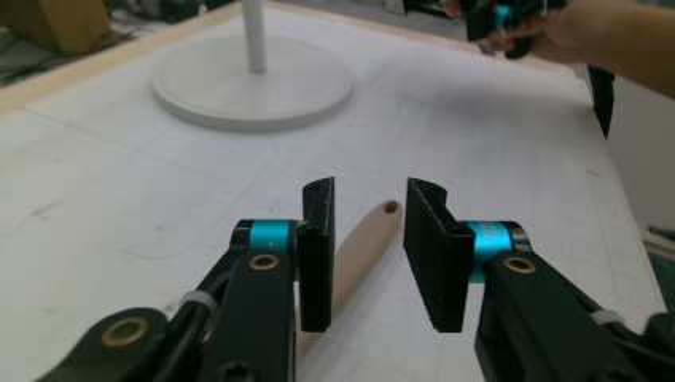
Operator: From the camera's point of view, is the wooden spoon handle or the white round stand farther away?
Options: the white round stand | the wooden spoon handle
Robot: the white round stand
